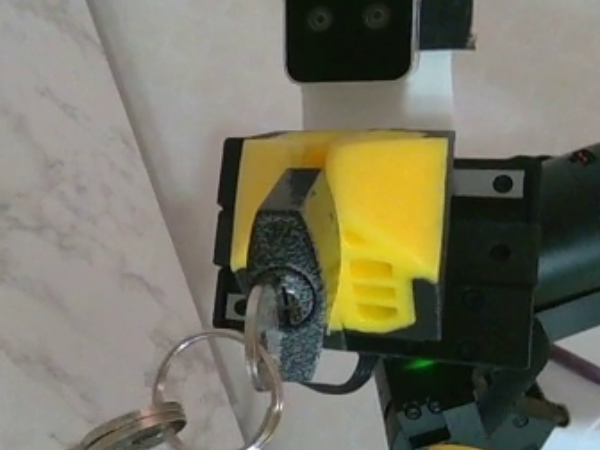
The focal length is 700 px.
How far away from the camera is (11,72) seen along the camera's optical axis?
1.775 ft

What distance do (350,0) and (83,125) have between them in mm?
464

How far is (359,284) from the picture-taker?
174 mm

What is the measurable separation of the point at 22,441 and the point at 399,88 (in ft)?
0.92

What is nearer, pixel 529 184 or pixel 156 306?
pixel 529 184

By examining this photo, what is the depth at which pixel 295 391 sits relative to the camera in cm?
76.2

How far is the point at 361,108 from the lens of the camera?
0.24 m

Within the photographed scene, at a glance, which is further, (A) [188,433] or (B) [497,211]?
(A) [188,433]

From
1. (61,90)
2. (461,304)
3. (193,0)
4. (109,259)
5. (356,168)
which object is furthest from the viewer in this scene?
(193,0)

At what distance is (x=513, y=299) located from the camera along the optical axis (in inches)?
8.35

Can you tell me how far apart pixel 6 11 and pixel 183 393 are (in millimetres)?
367

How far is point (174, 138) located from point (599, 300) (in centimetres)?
60.0

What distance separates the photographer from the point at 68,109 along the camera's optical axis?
2.034 ft

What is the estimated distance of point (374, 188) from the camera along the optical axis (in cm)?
15.7

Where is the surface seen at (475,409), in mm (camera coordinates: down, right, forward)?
(77, 72, 297)

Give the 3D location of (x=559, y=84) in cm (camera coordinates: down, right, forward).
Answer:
(-13.9, 25.5, 74.6)

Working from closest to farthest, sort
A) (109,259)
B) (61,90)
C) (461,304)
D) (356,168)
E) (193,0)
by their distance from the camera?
(356,168) → (461,304) → (109,259) → (61,90) → (193,0)

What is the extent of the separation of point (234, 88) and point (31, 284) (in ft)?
1.41

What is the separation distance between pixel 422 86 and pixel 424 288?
3.62 inches

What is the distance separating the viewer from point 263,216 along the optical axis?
114mm

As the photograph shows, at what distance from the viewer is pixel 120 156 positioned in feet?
2.29

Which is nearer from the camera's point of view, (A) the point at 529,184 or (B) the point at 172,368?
(A) the point at 529,184

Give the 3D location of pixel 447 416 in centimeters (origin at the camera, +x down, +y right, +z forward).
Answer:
(8.0, 6.0, 29.6)
